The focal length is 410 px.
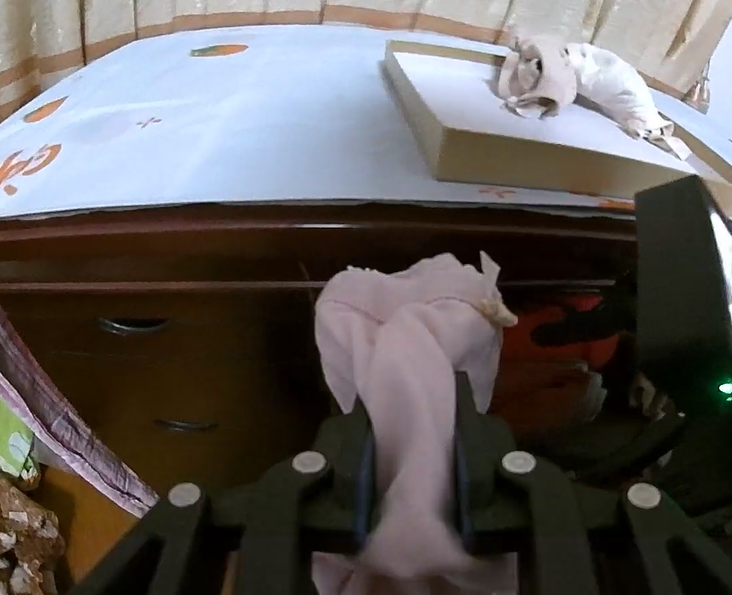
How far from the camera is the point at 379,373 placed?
0.104m

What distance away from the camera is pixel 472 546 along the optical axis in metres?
0.067

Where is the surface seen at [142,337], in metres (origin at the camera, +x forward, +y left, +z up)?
(0.284, 0.175, -0.032)

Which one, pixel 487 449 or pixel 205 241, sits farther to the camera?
pixel 205 241

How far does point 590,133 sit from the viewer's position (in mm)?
307

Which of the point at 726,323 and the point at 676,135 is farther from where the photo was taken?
the point at 676,135

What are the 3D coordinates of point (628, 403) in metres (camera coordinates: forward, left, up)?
(0.281, -0.214, -0.091)

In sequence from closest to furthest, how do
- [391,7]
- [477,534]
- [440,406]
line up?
[477,534] < [440,406] < [391,7]

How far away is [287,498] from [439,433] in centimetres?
3.8

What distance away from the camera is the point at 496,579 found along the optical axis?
7.5cm

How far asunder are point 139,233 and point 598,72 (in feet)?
1.411

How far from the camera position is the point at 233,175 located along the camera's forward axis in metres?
0.193

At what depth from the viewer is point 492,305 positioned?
5.16 inches

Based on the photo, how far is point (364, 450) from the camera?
0.283 feet

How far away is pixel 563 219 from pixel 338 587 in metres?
0.198

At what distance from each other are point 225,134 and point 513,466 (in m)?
0.237

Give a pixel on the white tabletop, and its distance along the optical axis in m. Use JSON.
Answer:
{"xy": [213, 139], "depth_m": 0.226}

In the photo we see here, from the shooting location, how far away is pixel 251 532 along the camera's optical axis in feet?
0.204

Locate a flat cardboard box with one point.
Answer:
[535, 139]
